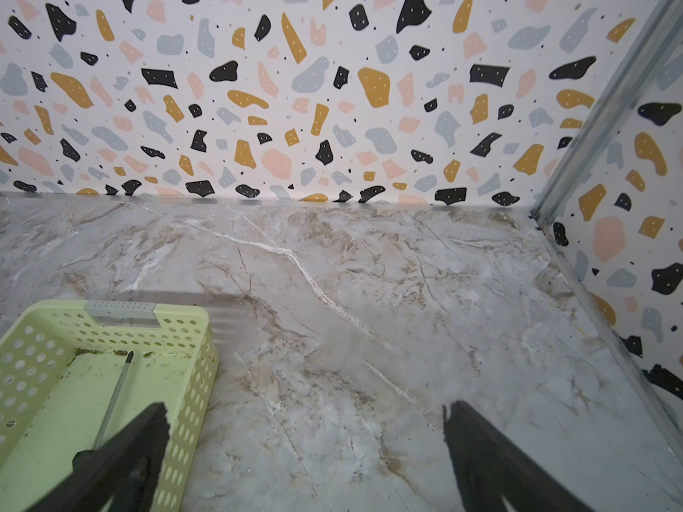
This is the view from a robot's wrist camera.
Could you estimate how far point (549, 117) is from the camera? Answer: 48.0 centimetres
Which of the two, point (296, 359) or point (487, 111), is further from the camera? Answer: point (487, 111)
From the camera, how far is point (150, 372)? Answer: 32.1 centimetres
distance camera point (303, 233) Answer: 48.9 centimetres
